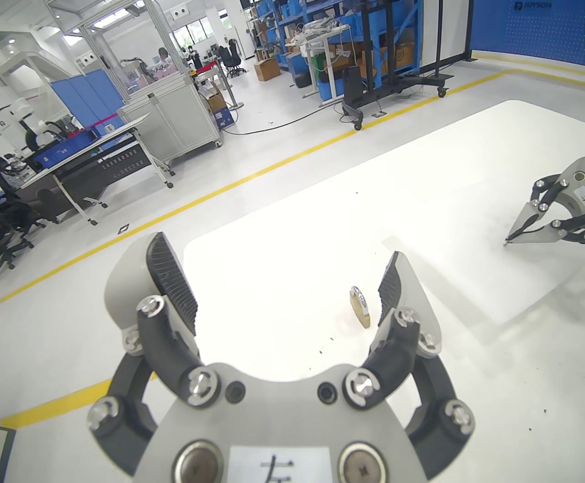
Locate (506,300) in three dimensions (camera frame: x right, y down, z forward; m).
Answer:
(0.292, 0.078, 0.268)

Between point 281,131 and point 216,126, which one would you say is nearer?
point 281,131

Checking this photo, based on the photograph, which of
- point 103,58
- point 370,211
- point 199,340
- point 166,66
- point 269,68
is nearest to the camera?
point 199,340

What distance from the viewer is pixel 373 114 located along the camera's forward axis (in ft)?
7.42

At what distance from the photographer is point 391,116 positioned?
2.14 meters

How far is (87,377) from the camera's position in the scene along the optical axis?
1.21 m

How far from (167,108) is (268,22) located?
493.4 centimetres

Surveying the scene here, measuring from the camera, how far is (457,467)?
0.19 m

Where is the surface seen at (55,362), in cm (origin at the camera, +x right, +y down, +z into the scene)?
(-155.1, 81.8, 134.0)

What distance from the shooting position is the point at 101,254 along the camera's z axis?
203.1 cm

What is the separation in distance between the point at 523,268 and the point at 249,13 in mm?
8645

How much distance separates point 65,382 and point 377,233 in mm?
1944

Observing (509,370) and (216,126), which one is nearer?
(509,370)

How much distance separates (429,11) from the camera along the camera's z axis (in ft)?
7.00

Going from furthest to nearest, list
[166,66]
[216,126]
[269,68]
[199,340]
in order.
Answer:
1. [269,68]
2. [216,126]
3. [166,66]
4. [199,340]

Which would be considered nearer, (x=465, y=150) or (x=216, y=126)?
(x=465, y=150)

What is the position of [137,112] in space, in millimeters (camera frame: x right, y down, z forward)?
(-1740, -1530, 2479)

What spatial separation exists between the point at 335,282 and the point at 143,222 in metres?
2.40

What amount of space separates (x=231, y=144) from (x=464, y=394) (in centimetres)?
319.2

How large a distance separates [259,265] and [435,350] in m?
0.36

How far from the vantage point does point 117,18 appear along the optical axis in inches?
82.76

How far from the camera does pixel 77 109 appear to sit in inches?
183.46

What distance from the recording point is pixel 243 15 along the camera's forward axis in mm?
5746
